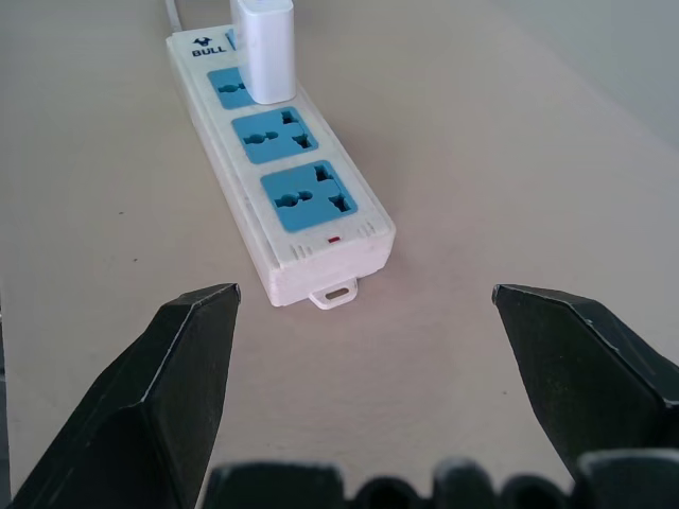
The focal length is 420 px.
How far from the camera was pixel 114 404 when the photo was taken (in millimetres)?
58

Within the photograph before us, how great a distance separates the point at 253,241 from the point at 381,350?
73 mm

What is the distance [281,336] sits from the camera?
183 mm

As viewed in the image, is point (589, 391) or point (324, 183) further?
point (324, 183)

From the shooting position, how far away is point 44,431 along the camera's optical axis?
0.15 meters

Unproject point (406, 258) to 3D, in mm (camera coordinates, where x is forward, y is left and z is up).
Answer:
(213, -36, -2)

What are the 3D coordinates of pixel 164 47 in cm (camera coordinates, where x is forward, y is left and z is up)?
(28.5, 11.7, 14.2)

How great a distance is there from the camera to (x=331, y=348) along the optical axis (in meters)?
0.18

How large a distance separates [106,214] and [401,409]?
0.17 metres

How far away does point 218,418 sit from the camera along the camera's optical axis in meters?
0.08

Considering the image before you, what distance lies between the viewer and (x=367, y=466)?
15.8 centimetres

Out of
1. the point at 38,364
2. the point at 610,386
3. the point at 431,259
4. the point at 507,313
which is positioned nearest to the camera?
the point at 610,386

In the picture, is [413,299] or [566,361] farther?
[413,299]

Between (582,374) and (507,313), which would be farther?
(507,313)

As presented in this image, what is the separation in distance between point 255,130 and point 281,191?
0.137 feet

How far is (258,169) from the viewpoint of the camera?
193 mm

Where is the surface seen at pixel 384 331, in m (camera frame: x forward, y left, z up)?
(0.189, -0.022, -0.035)

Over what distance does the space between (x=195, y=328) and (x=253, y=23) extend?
0.537ft

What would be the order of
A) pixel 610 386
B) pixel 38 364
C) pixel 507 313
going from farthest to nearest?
pixel 38 364 → pixel 507 313 → pixel 610 386

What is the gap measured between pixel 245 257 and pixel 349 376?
0.08 meters

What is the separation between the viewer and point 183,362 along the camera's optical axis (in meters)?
0.07

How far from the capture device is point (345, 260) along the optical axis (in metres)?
0.18

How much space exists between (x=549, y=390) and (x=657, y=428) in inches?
0.86
